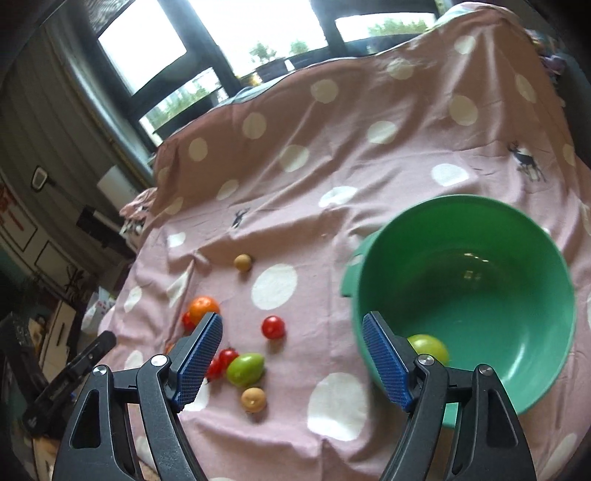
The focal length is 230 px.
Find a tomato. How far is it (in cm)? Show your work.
Location: (274, 327)
Edge pixels: (271, 315), (274, 340)
Size in pixels = √((274 − 271)² + (340 − 315)²) = 25 px
Real size ≈ 2.9 cm
Distance = focal length × real size / size in pixels = 230 × 2.9 / 25 = 26.7 cm
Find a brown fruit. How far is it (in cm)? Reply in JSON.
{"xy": [254, 399], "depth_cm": 19.4}
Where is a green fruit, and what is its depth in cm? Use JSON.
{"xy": [245, 367], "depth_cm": 21.5}
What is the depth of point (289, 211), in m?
0.377
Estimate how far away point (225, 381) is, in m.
0.240
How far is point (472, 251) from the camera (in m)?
0.195
